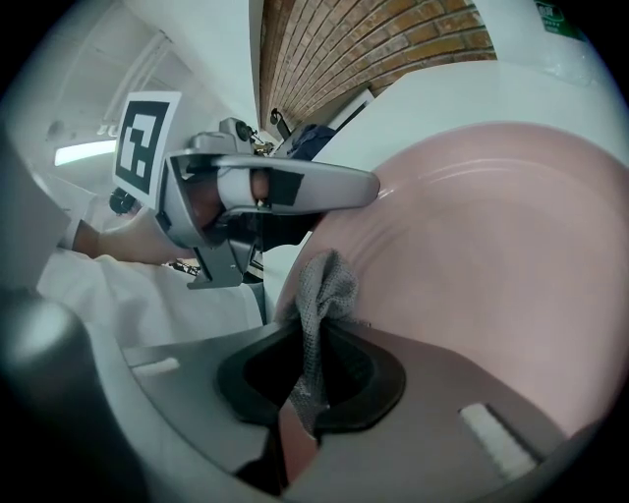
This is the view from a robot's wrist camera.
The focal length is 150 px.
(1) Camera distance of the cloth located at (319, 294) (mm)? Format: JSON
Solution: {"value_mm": 103}
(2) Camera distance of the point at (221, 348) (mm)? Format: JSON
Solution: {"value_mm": 56}
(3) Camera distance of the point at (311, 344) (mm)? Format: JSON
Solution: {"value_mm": 91}
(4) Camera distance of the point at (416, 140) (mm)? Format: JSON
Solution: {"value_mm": 129}
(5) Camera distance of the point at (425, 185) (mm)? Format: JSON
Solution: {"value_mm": 84}
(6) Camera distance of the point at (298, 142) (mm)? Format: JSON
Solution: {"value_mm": 613}
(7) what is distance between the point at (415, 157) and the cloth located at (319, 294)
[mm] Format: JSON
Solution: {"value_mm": 119}
